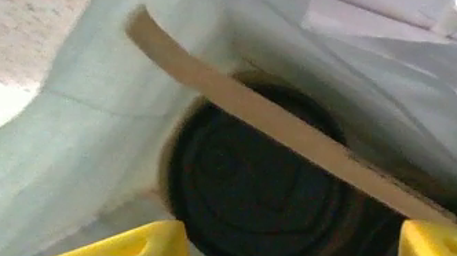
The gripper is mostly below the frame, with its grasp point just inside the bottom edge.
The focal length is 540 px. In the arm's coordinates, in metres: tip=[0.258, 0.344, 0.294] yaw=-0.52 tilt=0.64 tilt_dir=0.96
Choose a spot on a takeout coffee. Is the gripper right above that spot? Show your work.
Takeout coffee: pixel (253, 187)
Spot straight below the gripper: (271, 186)
Offset right in the picture: about -0.008 m
Offset up in the picture: about -0.001 m
Picture right, in the arm's axes = (cos(yaw), sin(yaw)) = (cos(-0.52), sin(-0.52)) = (0.868, -0.497)
Picture up, in the arm's axes = (-sin(yaw), cos(yaw)) = (0.497, 0.868)
Move = offset right * picture right + offset up * picture up = -0.008 * (0.868, -0.497) + (-0.001) * (0.497, 0.868) = (-0.007, 0.003) m
Target = tip + move = (0.258, 0.344) + (-0.007, 0.003) = (0.251, 0.347) m
Distance to move = sqrt((-0.007)^2 + 0.003^2) = 0.008 m
Lined up (within 0.02 m)? 0.008 < 0.02, so yes
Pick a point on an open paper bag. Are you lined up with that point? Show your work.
Open paper bag: pixel (119, 84)
Spot straight below the gripper: (271, 186)
Offset right in the picture: about -0.045 m
Offset up in the picture: about 0.035 m
Picture right, in the arm's axes = (cos(yaw), sin(yaw)) = (cos(-0.52), sin(-0.52)) = (0.868, -0.497)
Picture up, in the arm's axes = (-sin(yaw), cos(yaw)) = (0.497, 0.868)
Move = offset right * picture right + offset up * picture up = -0.045 * (0.868, -0.497) + 0.035 * (0.497, 0.868) = (-0.022, 0.053) m
Target = tip + move = (0.258, 0.344) + (-0.022, 0.053) = (0.236, 0.397) m
Distance to move = sqrt((-0.022)^2 + 0.053^2) = 0.057 m
Lined up (within 0.02 m)? 0.057 >= 0.02, so no
